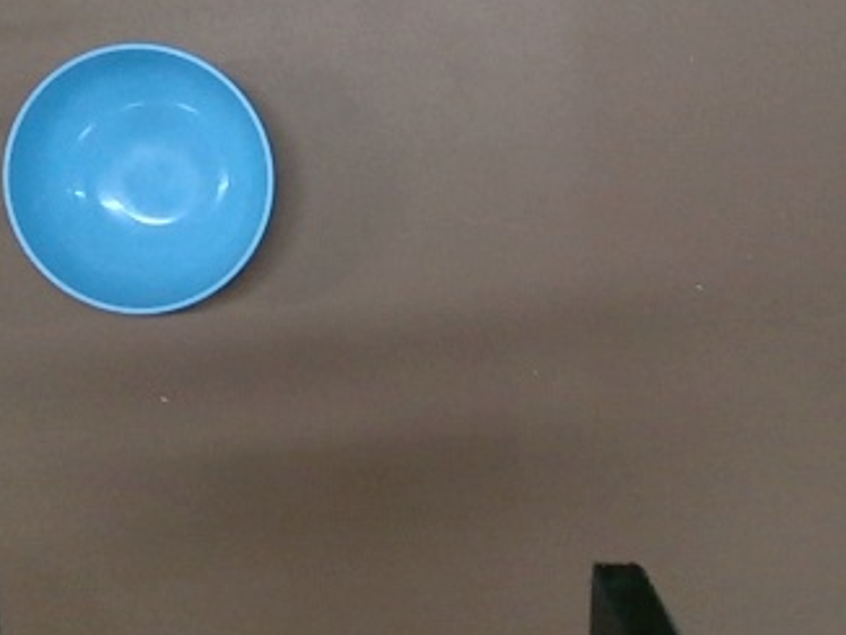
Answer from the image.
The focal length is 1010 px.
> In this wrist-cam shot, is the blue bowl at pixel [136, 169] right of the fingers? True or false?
False.
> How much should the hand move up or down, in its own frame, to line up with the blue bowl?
Up 4.9 cm.
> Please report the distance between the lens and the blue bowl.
About 53.5 cm.
